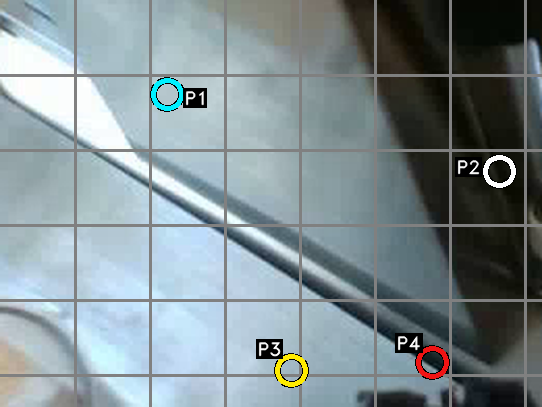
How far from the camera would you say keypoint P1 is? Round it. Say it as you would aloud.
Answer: Twenty-eight centimetres.
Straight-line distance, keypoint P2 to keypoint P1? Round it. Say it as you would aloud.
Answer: Eight centimetres.
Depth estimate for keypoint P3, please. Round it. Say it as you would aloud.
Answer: Thirty centimetres.
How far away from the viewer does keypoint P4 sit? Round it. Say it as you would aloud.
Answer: Twenty-nine centimetres.
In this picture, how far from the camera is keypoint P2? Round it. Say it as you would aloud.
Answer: Twenty-four centimetres.
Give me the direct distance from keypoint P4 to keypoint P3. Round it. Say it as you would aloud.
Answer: Three centimetres.
